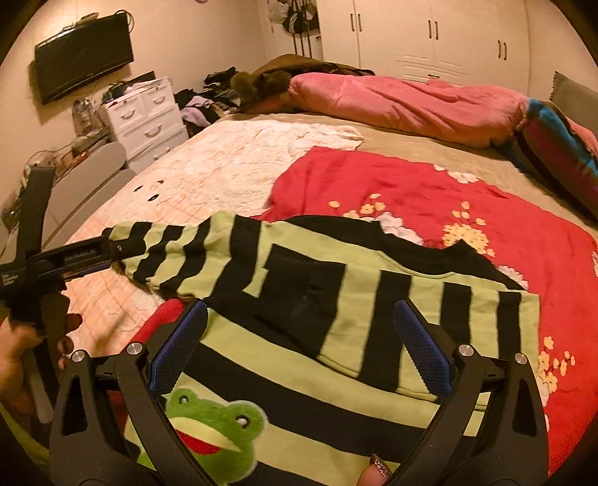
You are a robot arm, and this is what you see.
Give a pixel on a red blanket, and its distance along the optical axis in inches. (411, 187), 15.3 inches
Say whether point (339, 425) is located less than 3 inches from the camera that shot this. no
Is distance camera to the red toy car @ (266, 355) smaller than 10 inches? I can't tell, because I don't see any red toy car.
